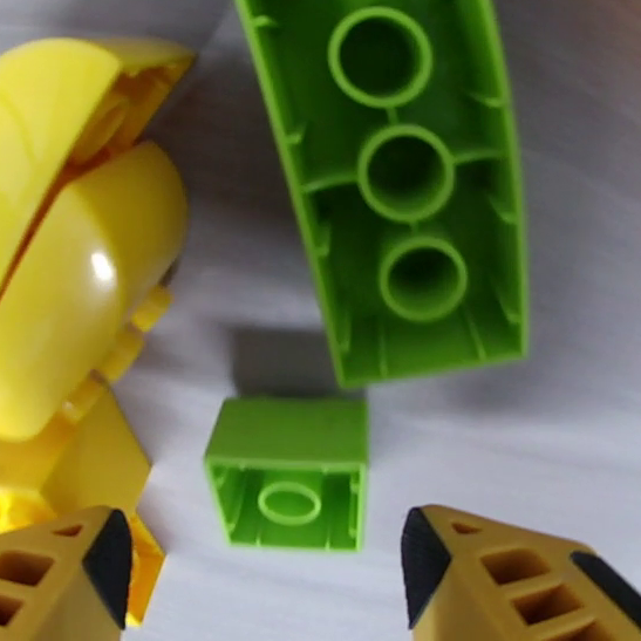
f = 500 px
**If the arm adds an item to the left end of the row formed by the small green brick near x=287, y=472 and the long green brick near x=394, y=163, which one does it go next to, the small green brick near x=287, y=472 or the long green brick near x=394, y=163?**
The small green brick

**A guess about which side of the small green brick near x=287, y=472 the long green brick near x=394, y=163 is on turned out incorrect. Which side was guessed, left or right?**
Left

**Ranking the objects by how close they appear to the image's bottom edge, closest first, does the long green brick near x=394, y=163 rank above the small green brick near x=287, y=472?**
No

